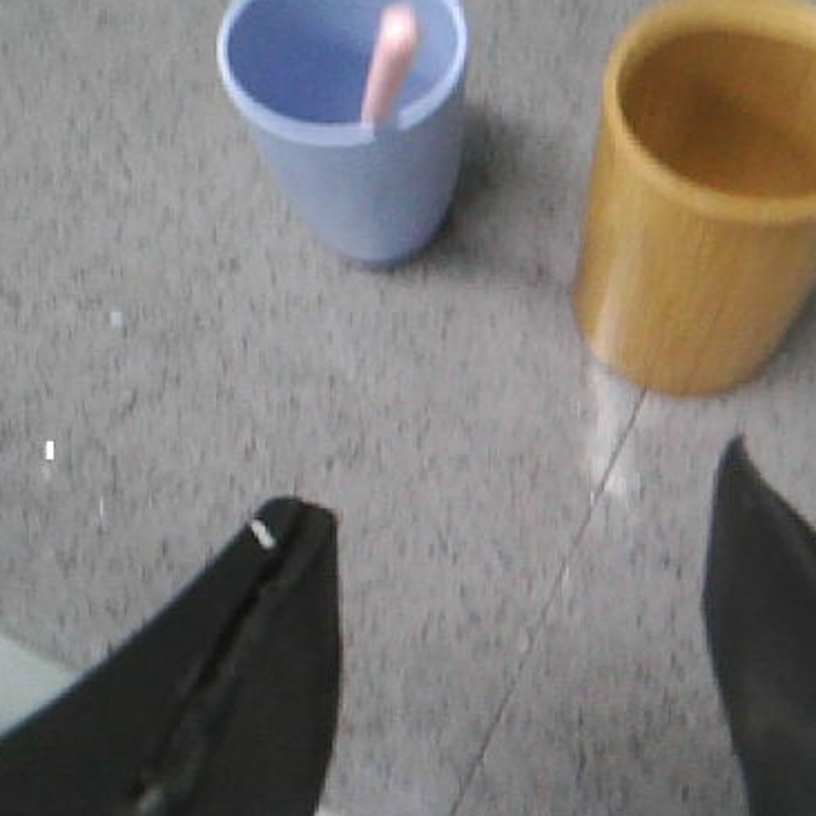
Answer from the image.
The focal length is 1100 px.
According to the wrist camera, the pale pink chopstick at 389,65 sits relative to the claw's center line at 0.026 meters up.
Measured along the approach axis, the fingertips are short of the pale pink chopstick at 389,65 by 0.153 meters.
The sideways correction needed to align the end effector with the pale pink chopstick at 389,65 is 0.028 meters to the left.
